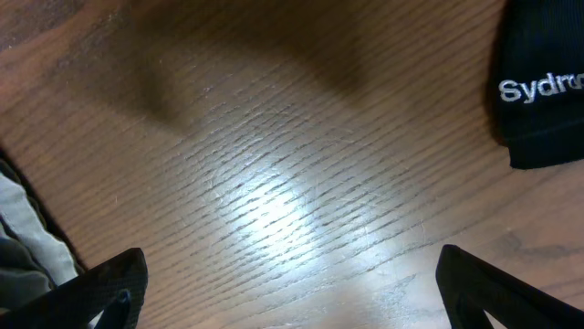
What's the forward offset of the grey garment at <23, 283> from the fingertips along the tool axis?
Around 41 mm
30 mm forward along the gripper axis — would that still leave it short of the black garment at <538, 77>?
Yes
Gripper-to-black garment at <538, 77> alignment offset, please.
Right 104 mm and up 53 mm
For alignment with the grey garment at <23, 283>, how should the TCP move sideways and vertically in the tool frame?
Left 139 mm and down 50 mm
